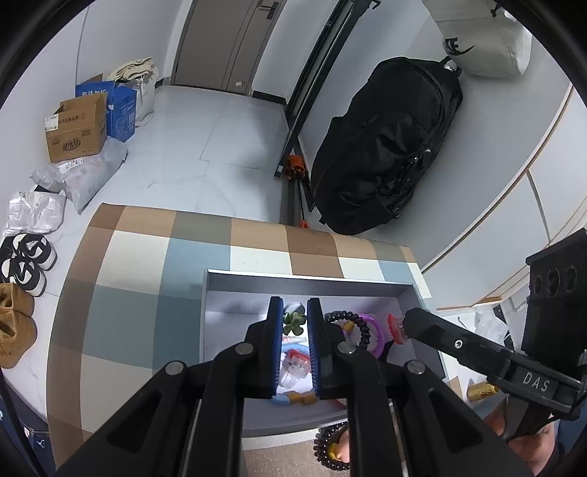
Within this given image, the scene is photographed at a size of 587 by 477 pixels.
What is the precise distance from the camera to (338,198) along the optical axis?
477mm

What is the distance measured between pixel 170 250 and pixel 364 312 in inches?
7.83

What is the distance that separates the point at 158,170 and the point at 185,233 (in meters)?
0.861

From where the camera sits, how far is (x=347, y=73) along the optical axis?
77.3 centimetres

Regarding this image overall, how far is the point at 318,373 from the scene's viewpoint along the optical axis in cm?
6.8

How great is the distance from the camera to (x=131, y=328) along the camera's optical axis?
0.134 metres

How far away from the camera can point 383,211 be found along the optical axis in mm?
426

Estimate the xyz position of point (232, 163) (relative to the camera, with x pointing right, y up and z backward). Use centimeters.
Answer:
(-30.4, 43.2, -104.2)

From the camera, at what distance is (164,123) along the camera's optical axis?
42.44 inches

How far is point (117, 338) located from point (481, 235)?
57.9 cm

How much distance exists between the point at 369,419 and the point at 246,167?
113.9 cm

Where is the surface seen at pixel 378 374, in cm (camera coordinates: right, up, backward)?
(2.7, -4.0, -6.1)

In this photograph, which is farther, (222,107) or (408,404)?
(222,107)

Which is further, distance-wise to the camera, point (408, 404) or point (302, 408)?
point (302, 408)

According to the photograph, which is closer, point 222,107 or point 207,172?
point 207,172

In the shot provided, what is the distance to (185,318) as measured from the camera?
0.161 metres

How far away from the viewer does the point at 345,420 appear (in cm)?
9.6
